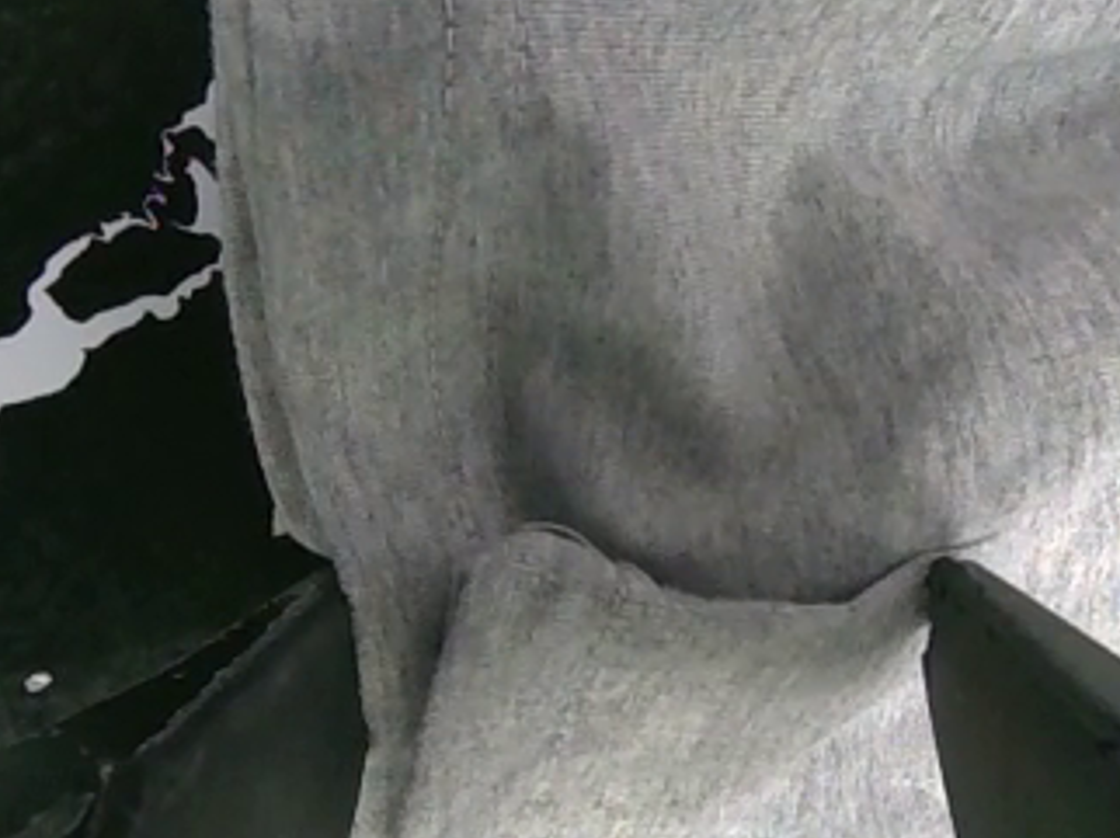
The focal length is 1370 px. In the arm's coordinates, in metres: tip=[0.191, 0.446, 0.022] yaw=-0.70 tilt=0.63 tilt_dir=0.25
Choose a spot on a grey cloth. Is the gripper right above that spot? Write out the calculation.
Grey cloth: pixel (749, 220)
Where the gripper would land: (634, 595)
Offset right in the image: about 0.015 m
Offset up in the image: about 0.040 m
Image right, in the arm's axes = (cos(yaw), sin(yaw)) = (cos(-0.70), sin(-0.70)) = (0.765, -0.644)
Image up, in the arm's axes = (-sin(yaw), cos(yaw)) = (0.644, 0.765)
Move = offset right * image right + offset up * image up = 0.015 * (0.765, -0.644) + 0.040 * (0.644, 0.765) = (0.037, 0.021) m
New position = tip + move = (0.191, 0.446) + (0.037, 0.021) = (0.228, 0.467) m
Length of the move = sqrt(0.037^2 + 0.021^2) = 0.043 m
Lined up (within 0.02 m)? 0.043 >= 0.02, so no
